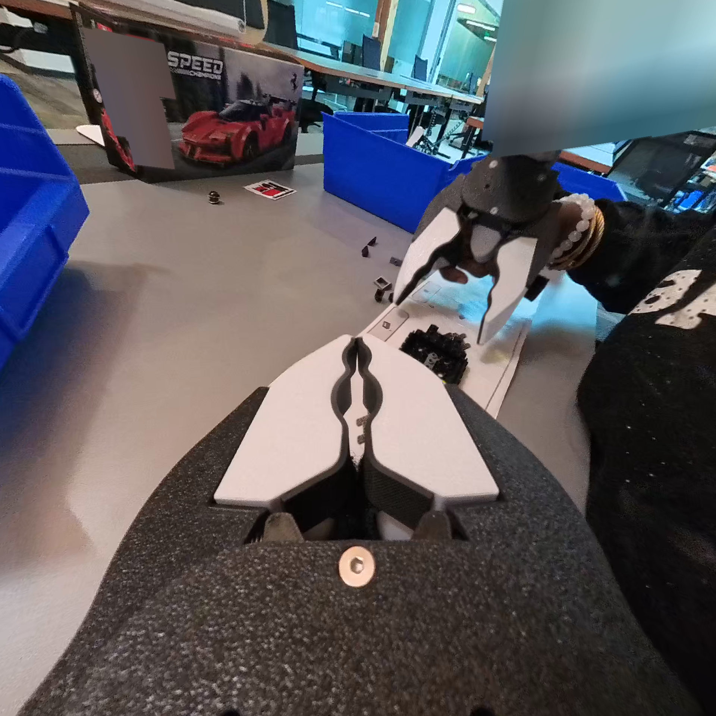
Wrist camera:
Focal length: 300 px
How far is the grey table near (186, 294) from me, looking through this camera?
The depth is 250 millimeters.

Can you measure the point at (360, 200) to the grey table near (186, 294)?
It's about 339 millimeters.

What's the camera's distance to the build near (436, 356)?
Roughly 255 millimeters from the viewpoint.

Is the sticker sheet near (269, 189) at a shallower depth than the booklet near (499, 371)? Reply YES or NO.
NO

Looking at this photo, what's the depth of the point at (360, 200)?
Looks like 481 millimeters.

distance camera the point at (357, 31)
4455 millimeters.

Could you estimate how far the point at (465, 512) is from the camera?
Somewhere near 61 millimeters.

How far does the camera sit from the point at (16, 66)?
It's roughly 2919 millimeters from the lens.

